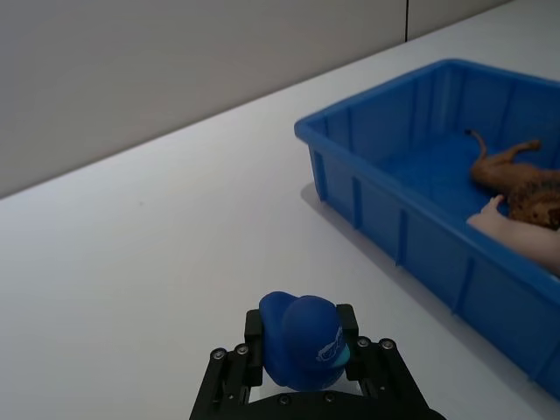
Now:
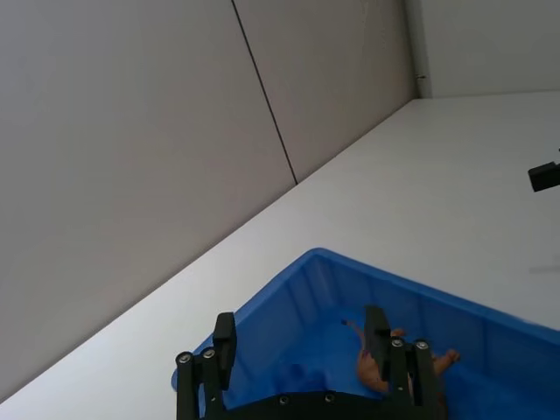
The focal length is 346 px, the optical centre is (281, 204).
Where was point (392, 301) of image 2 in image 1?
[532, 115]
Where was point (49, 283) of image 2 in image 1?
[157, 55]
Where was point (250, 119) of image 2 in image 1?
out of view
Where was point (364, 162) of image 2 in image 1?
[487, 34]
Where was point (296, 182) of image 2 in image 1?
[406, 39]
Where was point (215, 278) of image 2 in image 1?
[309, 102]
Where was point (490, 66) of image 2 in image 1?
out of view
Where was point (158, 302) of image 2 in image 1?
[248, 112]
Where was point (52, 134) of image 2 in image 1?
out of view
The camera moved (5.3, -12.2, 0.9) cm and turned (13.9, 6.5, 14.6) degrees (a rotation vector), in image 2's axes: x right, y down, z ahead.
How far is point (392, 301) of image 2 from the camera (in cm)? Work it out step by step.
Match in image 1: (532, 115)
Lens distortion: small
Corrected for the turn = (532, 115) rotated by (-13.9, -6.5, -14.6) degrees = (450, 154)
Parallax in y = 154 - 301 = -147 px
Pixels from centre = 154 - 204 = -50 px
Depth = (focal length * move down - pixels from centre * move ahead) / parallax = (346 * (-12.2) - (-50) * 0.9) / (-147) = (-4221.2 - (-45)) / (-147) = -4176.2 / (-147) = 28.4 cm
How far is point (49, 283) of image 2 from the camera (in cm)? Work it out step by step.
Match in image 1: (157, 55)
Lens distortion: small
Corrected for the turn = (157, 55) rotated by (-13.9, -6.5, -14.6) degrees = (97, 181)
Parallax in y = 181 - 283 = -102 px
Pixels from centre = 181 - 204 = -23 px
Depth = (focal length * move down - pixels from centre * move ahead) / parallax = (346 * (-12.2) - (-23) * 0.9) / (-102) = (-4221.2 - (-20.7)) / (-102) = -4200.5 / (-102) = 41.2 cm
